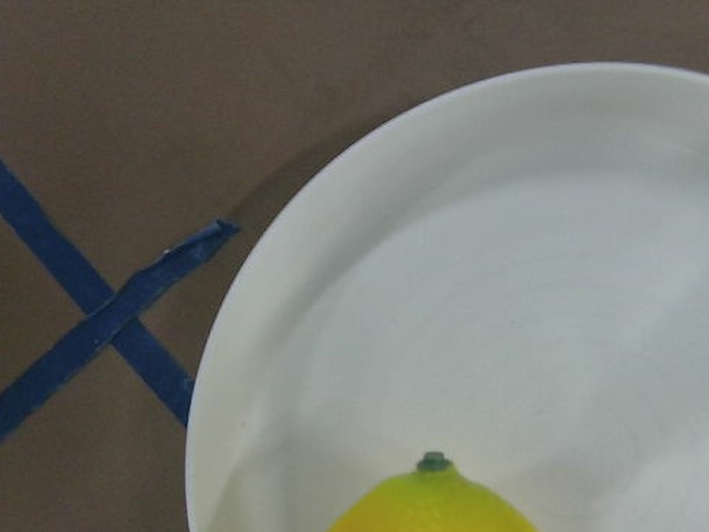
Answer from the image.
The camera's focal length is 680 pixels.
How far from the camera would you say the spot at pixel x=130, y=437 is in m?

0.178

Camera distance of the spot at pixel x=536, y=500 in m?

0.164

Checking: how far is the spot at pixel x=582, y=273 from my camera right now in m?

0.163

How far apart, point to point, are the spot at pixel x=582, y=273 and the spot at pixel x=156, y=445 in m?

0.117

What's the z-distance of the spot at pixel x=12, y=61 from the camera in m?

0.183

Estimate the camera's range to the spot at pixel x=156, y=445. I need it in m.

0.177

